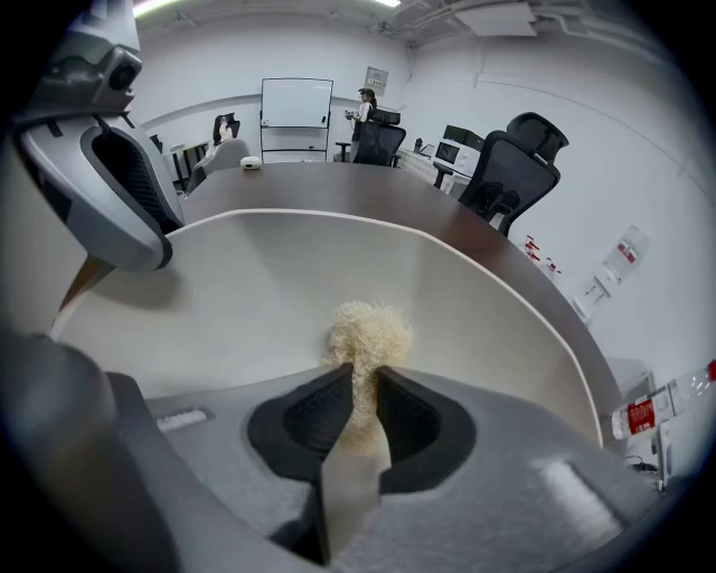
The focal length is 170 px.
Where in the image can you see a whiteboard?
(295,103)

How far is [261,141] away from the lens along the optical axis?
2407 millimetres

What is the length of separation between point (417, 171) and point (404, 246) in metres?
2.00

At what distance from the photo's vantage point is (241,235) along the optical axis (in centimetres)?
9.4

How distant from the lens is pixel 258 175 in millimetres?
406

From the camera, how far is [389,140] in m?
1.60

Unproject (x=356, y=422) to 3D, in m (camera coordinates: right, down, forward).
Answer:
(-0.004, 0.106, 0.108)

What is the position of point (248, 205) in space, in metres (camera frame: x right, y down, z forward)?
(-0.218, -0.150, 0.279)

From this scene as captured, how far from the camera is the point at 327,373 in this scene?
93mm

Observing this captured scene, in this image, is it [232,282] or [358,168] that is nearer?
[232,282]

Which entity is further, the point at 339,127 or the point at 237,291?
the point at 339,127

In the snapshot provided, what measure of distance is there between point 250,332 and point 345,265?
0.09m

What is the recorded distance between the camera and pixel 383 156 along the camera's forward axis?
1.73m

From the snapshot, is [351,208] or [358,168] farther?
[358,168]

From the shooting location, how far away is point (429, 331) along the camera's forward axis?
0.12 metres

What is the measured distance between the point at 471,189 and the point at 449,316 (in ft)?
3.16

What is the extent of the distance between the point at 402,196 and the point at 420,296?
385 mm

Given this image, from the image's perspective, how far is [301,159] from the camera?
3.00 meters
